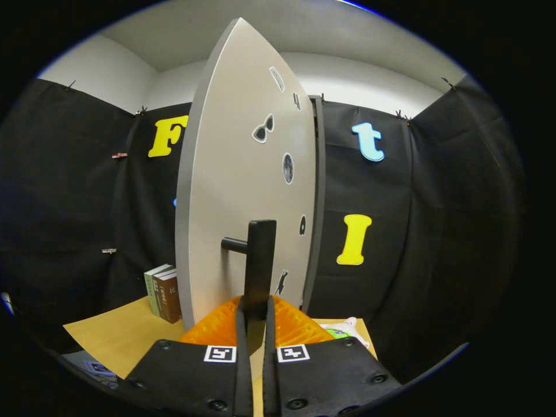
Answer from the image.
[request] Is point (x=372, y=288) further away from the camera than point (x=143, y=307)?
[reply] Yes
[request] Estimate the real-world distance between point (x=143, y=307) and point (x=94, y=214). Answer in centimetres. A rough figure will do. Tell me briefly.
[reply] My estimate is 62 centimetres.
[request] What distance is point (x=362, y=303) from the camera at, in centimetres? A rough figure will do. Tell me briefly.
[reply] It's about 86 centimetres away.
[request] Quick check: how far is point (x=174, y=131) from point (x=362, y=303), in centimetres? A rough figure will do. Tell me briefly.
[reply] My estimate is 152 centimetres.
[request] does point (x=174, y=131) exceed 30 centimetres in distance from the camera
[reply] Yes
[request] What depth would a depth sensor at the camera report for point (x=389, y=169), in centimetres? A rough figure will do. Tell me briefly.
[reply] It's 85 centimetres away.
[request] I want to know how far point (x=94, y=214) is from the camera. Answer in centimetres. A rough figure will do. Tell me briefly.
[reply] Estimated at 65 centimetres.
